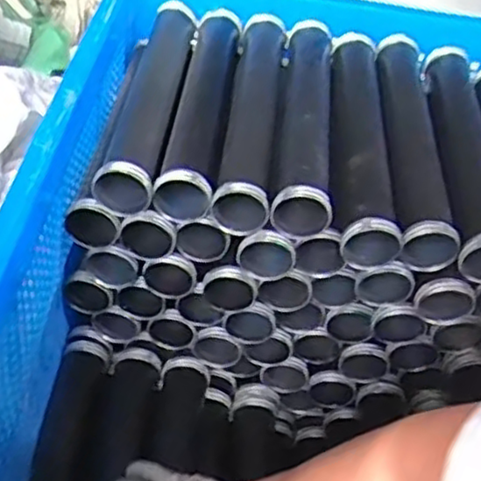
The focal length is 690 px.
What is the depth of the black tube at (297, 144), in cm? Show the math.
Edges: (299, 25), (299, 237)
Physical size ≈ 23.8 cm
Size in pixels = 237 − 25 = 212 px
Distance from the camera = focal length × physical size / size in pixels = 690 × 23.8 / 212 = 77.5 cm
